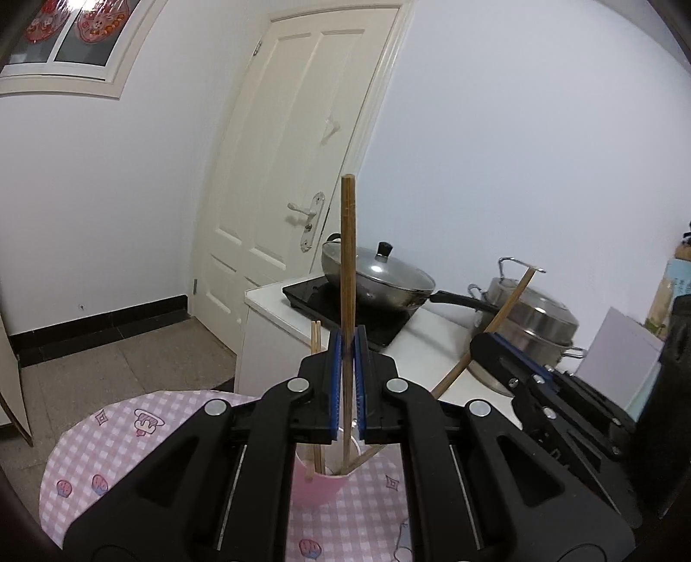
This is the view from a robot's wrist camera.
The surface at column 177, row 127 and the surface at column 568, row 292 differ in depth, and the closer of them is the surface at column 568, row 292.
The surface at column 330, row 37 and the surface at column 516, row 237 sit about 1217 millimetres from each other.
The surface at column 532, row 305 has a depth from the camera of 466 millimetres.
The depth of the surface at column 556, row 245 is 688 millimetres.
